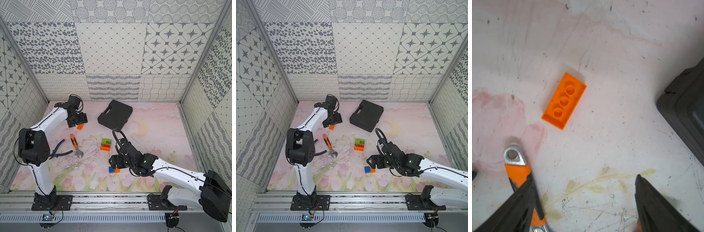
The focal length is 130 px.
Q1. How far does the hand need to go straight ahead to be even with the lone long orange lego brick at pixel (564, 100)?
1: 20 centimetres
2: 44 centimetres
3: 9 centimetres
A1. 3: 9 centimetres

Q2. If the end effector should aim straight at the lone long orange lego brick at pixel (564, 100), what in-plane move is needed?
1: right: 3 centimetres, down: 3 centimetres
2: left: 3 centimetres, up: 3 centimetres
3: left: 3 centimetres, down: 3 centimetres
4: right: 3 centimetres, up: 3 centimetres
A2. 2: left: 3 centimetres, up: 3 centimetres

